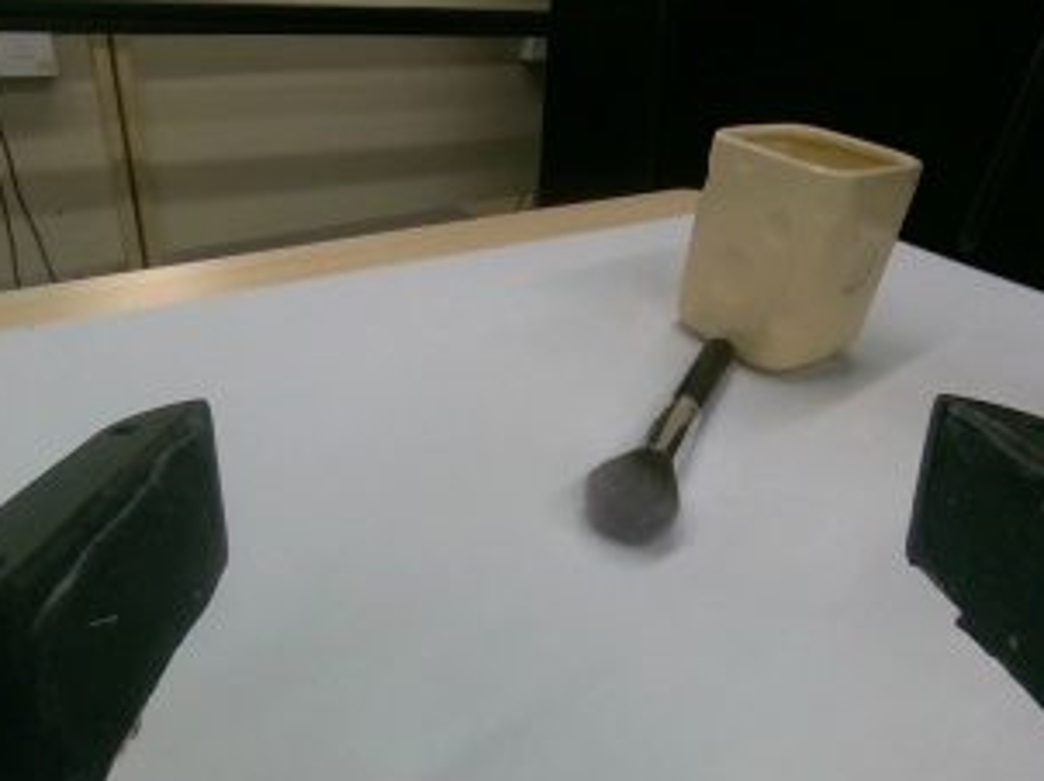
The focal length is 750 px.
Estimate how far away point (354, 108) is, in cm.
157.6
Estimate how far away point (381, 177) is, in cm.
168.9
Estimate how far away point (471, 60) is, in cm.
168.8
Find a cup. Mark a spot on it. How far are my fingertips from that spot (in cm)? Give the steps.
Where the fingertips would meet: pixel (555, 431), depth ≈ 11.4 cm
Cup: pixel (810, 188), depth ≈ 33.8 cm
Forward = object depth − fingertip depth = 33.8 − 11.4 = 22.4 cm
Right of the fingertips ≈ 13.5 cm
Down from the fingertips ≈ -9.5 cm
Straight-line distance = √(forward² + right² + down²) = √(22.4² + 13.5² + (-9.5)²) = 27.8 cm
